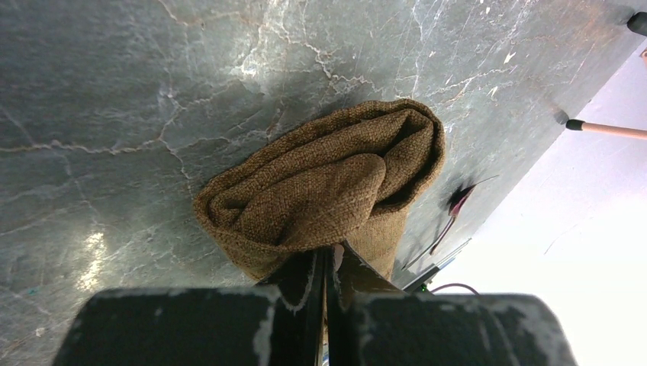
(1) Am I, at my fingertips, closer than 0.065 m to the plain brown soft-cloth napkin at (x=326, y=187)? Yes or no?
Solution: Yes.
